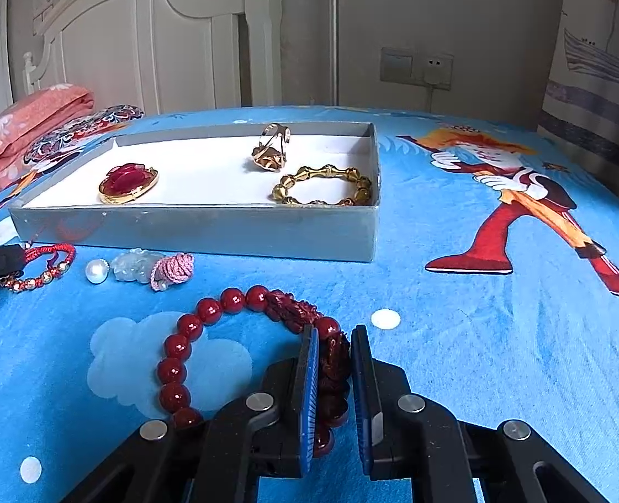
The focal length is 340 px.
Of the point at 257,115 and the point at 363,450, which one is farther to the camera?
the point at 257,115

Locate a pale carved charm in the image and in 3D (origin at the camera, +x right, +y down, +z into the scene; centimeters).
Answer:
(136, 266), at (-9.3, 0.8, 16.6)

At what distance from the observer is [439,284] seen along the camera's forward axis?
0.160 metres

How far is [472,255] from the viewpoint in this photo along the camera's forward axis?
17.8 cm

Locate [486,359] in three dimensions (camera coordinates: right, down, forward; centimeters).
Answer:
(7.1, 4.4, 12.0)

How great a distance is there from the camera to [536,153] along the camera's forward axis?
0.352 metres

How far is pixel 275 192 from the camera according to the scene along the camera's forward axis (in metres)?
0.231

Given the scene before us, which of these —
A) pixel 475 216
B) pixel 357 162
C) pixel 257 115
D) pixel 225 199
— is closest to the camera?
pixel 475 216

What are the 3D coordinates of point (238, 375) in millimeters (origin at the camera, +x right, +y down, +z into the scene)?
(-28, 47, 123)

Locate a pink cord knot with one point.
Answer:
[173, 270]

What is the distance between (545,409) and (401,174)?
219 millimetres

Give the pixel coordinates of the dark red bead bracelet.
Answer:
(198,332)

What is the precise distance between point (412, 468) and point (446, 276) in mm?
121

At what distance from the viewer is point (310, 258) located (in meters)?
0.179

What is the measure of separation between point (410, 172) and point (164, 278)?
21.4cm

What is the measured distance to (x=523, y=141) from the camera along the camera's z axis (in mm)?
397

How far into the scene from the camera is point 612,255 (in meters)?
0.171

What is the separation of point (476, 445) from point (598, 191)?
353 mm

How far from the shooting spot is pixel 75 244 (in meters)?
0.204

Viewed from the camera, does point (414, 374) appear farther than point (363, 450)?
Yes
